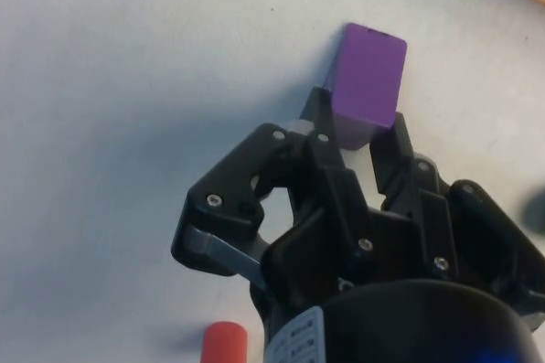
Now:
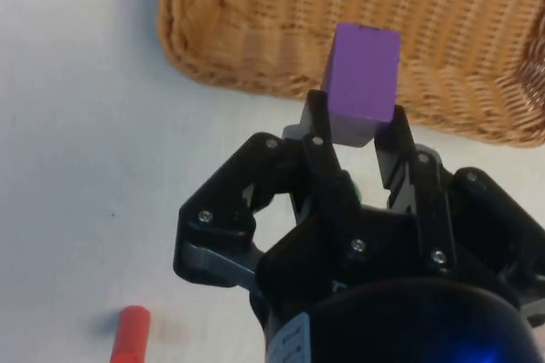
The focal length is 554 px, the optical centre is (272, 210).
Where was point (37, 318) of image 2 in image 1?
[85, 316]
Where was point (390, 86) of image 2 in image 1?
moved
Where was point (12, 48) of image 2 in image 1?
out of view
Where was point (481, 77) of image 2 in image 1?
out of view
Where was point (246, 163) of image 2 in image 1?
moved
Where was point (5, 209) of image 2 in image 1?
[71, 151]
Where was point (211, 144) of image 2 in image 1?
[429, 98]
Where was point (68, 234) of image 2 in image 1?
[160, 204]
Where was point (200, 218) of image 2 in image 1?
moved
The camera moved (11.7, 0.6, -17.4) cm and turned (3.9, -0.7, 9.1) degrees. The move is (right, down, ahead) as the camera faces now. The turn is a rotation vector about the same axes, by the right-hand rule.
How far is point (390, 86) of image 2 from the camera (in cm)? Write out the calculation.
Match in image 1: it moved, so can't triangulate
Depth ≈ 21.5 cm
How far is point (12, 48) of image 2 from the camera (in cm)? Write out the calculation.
Match in image 1: out of view, so can't triangulate
Depth ≈ 38.6 cm
